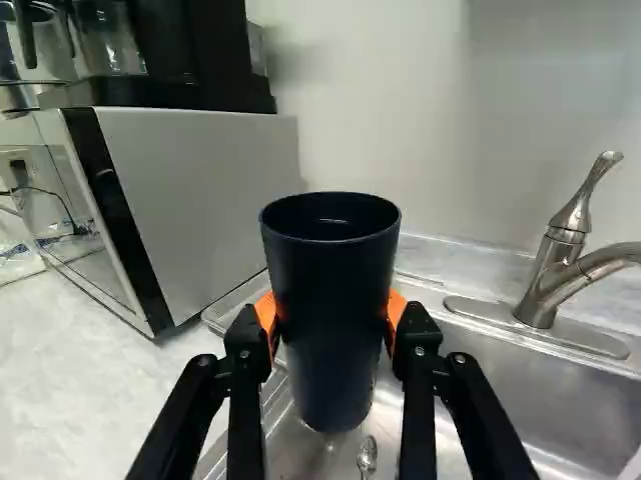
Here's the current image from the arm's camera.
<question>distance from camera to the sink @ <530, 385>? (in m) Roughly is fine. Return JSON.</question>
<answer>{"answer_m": 0.38}</answer>
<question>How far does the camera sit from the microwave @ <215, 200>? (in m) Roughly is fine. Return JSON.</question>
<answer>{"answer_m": 0.37}</answer>
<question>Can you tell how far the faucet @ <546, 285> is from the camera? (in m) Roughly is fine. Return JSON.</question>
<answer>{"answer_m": 0.34}</answer>
